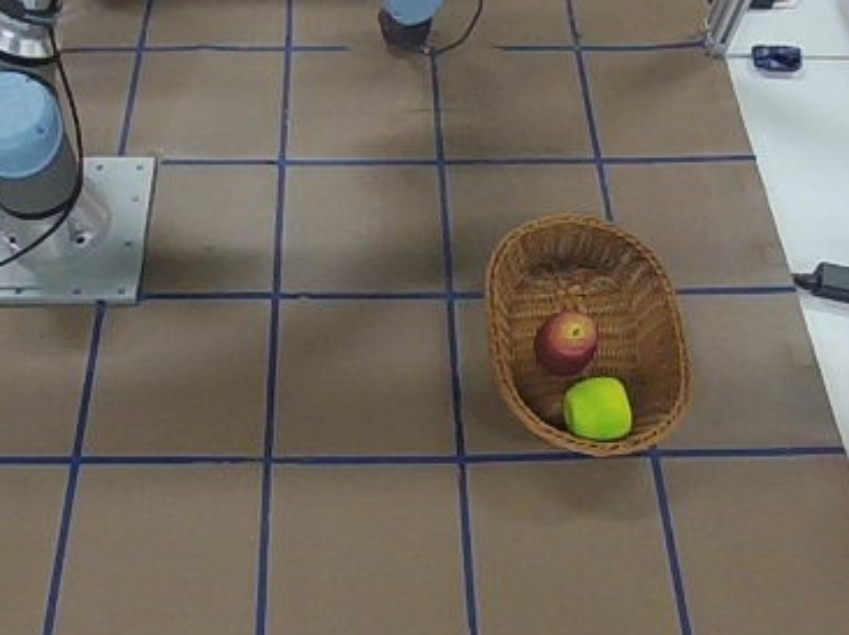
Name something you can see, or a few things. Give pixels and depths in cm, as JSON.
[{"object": "black power brick", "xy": [829, 279], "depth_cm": 126.1}, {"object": "small blue device", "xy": [764, 56], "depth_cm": 149.4}]
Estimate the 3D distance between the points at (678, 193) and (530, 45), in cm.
37.2
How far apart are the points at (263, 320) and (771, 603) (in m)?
0.706
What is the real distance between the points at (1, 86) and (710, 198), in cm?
98.5
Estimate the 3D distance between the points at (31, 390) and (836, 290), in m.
1.146
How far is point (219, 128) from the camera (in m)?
1.342
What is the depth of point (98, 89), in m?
1.383
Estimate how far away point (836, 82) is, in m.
1.484
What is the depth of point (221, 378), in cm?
112.1
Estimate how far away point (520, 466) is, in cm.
105.8
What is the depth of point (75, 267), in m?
1.190
